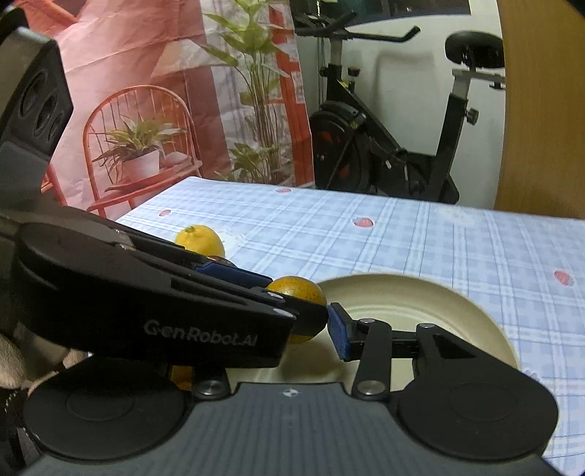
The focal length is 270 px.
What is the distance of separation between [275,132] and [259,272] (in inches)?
35.18

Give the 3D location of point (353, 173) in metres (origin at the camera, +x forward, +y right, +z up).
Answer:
(1.150, 0.281, 0.285)

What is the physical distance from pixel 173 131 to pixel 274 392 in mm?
946

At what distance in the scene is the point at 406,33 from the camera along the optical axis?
2.616ft

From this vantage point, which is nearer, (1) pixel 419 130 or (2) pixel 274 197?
(2) pixel 274 197

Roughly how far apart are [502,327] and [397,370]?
10.1 centimetres

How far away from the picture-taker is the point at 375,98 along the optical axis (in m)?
1.15

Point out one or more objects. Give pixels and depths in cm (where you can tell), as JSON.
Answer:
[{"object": "orange", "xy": [300, 291]}, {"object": "plate", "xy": [421, 304], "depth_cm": 18.4}]

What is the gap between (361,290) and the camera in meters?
0.21

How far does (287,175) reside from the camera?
1.15 meters

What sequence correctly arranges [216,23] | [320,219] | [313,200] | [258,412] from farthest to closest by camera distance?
1. [216,23]
2. [313,200]
3. [320,219]
4. [258,412]

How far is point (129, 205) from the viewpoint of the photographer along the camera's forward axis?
82.3 centimetres

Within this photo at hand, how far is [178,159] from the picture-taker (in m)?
0.87

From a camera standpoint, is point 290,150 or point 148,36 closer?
point 148,36

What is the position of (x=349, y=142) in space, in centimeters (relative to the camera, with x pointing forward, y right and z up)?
(106.9, 25.2, 40.0)

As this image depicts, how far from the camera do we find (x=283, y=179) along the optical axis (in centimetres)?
114.8

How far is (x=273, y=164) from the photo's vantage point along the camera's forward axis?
1.09 metres

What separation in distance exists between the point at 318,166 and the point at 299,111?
292 mm
